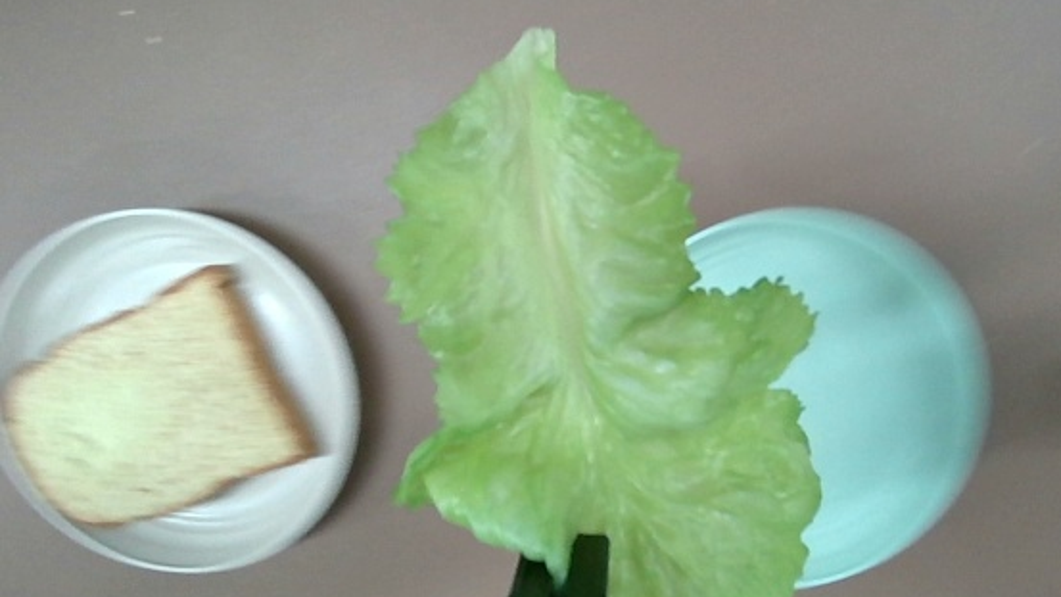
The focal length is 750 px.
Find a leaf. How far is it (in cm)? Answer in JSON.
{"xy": [576, 382], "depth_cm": 14.9}
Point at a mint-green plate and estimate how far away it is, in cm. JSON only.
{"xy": [885, 404], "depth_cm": 39.5}
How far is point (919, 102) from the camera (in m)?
0.376
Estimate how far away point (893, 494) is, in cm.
39.7
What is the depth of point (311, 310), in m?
0.383
